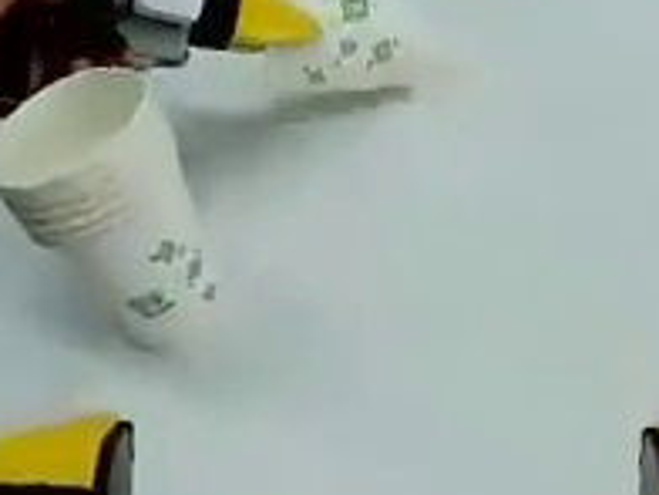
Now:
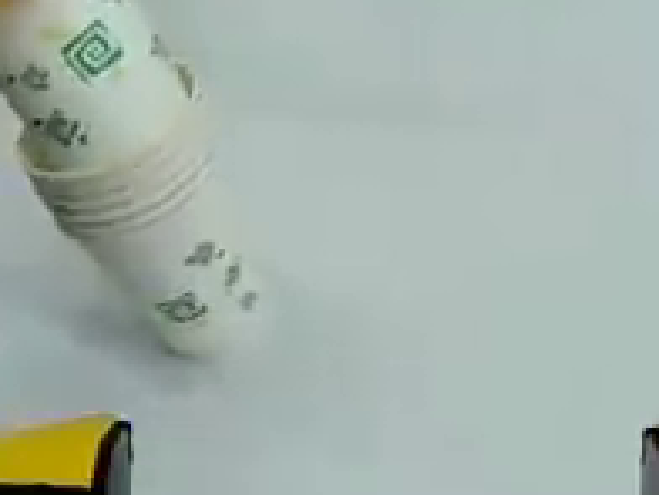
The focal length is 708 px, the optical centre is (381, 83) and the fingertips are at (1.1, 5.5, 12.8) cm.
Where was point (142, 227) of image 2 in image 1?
[109, 230]
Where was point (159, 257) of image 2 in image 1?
[126, 257]
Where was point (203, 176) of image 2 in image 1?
[165, 177]
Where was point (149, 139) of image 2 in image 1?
[111, 145]
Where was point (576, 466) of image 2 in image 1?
[547, 440]
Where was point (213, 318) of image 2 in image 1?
[180, 312]
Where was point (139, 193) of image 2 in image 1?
[104, 198]
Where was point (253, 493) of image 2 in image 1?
[235, 477]
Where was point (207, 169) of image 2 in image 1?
[169, 170]
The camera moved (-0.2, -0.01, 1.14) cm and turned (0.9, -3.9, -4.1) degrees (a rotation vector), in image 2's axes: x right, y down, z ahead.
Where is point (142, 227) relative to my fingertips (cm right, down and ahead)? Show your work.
Same point in image 1: (109, 230)
Lens distortion: too large to triangulate
Depth ≈ 23.6 cm
Right of the camera ≈ -8.4 cm
Down from the camera ≈ 5.1 cm
Offset = (right, down, depth) - fingertips = (-8.4, 5.1, 23.6) - (1.1, 5.5, 12.8) = (-9.5, -0.4, 10.8) cm
Between the fingers? no
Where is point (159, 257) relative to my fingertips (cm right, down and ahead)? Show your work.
Same point in image 1: (126, 257)
Lens distortion: too large to triangulate
Depth ≈ 24.6 cm
Right of the camera ≈ -8.2 cm
Down from the camera ≈ 6.4 cm
Offset = (right, down, depth) - fingertips = (-8.2, 6.4, 24.6) - (1.1, 5.5, 12.8) = (-9.3, 0.9, 11.8) cm
Between the fingers? no
